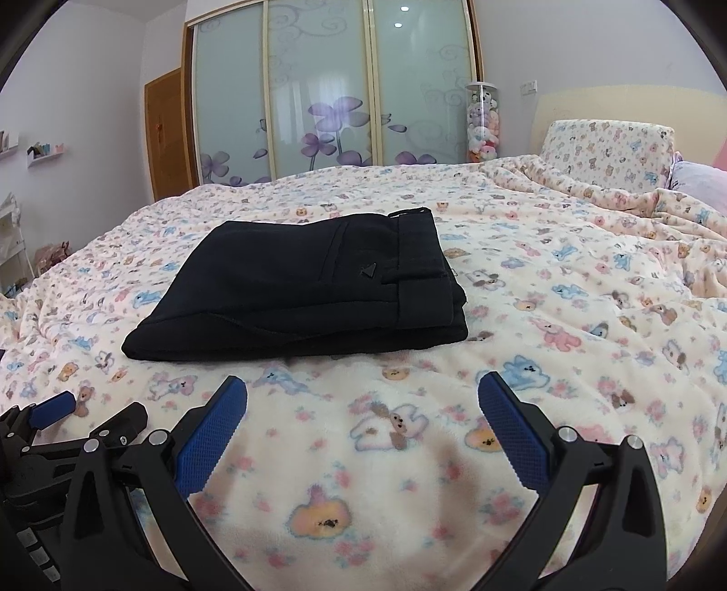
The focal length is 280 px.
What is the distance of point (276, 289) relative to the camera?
0.753 ft

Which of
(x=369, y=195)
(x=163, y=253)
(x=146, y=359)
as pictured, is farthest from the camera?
(x=369, y=195)

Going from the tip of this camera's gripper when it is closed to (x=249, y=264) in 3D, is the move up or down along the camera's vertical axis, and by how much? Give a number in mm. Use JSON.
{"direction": "up", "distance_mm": 70}

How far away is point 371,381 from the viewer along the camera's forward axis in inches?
7.10

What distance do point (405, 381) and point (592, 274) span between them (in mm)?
289

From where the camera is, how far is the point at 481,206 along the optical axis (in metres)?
0.539

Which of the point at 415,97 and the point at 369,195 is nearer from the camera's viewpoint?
the point at 369,195

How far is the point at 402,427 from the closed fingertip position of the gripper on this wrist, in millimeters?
41

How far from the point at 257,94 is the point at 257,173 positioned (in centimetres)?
71.3

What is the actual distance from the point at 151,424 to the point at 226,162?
2503 millimetres

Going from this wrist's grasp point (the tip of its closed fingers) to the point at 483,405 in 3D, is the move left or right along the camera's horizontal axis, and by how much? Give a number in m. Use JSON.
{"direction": "right", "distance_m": 0.051}

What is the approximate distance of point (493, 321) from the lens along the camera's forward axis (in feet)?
0.722

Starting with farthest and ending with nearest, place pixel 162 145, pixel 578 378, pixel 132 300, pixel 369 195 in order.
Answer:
pixel 162 145 → pixel 369 195 → pixel 132 300 → pixel 578 378

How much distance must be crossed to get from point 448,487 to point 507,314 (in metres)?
0.165

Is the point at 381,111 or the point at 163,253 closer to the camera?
the point at 163,253

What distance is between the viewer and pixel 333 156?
2047 mm

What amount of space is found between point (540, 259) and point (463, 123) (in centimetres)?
214.4

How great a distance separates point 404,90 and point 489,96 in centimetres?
66.9

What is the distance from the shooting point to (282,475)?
10.7 cm

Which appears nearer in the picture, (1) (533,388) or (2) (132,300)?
(1) (533,388)

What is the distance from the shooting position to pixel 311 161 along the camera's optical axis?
2.066m

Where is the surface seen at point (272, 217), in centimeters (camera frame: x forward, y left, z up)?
(57.5, 19.7, 16.9)

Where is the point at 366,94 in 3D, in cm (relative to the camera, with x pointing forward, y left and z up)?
(179.3, -3.4, 157.1)

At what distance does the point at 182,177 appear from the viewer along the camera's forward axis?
220.0 centimetres

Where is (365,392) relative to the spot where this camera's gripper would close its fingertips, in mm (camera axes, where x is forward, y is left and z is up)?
(37, -1, -24)

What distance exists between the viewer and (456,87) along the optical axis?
1.729 m

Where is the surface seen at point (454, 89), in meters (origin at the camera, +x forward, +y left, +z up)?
(1.736, -0.747, 1.672)
